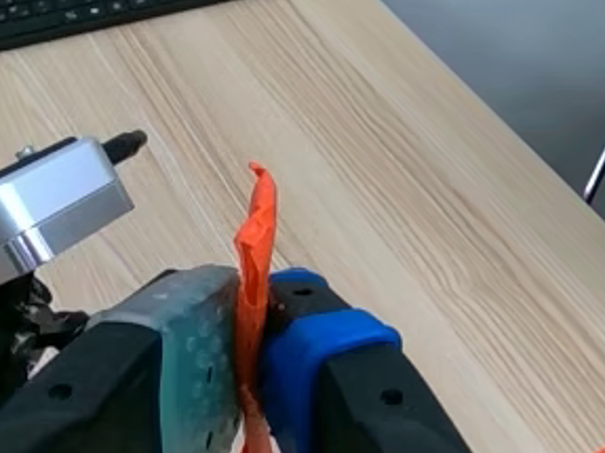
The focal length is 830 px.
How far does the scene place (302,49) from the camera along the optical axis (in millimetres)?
708

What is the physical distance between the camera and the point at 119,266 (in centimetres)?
54.3

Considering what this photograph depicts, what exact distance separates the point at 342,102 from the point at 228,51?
10.9 cm

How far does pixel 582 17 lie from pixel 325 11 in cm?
31.4

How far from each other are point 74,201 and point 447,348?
12.27 inches

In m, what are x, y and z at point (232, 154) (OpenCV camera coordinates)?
(-0.051, -0.052, 0.619)

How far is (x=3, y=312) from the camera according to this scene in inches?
11.35

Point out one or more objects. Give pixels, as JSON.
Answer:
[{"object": "strap", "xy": [258, 232]}]

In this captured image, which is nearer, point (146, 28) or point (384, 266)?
point (384, 266)

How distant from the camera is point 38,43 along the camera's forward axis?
69.4 cm

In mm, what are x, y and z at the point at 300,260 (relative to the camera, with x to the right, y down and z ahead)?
(-1, 23, 554)

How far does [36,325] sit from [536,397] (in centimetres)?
31.2

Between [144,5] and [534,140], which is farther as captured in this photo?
[534,140]

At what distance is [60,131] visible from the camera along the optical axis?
2.052ft

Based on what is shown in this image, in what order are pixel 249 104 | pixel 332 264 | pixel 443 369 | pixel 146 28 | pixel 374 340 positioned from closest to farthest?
1. pixel 374 340
2. pixel 443 369
3. pixel 332 264
4. pixel 249 104
5. pixel 146 28

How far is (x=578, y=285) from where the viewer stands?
0.55 metres

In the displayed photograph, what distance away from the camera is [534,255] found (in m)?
0.56

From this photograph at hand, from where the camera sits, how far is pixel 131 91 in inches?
25.98
